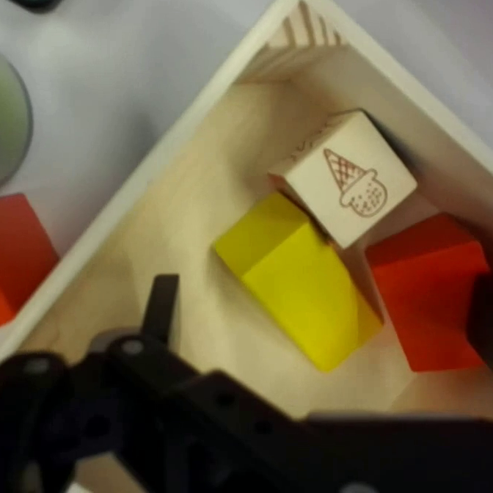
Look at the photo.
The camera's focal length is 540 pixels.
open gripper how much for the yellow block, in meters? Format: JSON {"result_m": 0.027}
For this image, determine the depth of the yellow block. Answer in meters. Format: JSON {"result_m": 0.161}
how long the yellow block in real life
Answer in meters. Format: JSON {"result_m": 0.055}
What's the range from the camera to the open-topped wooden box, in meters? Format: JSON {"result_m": 0.177}
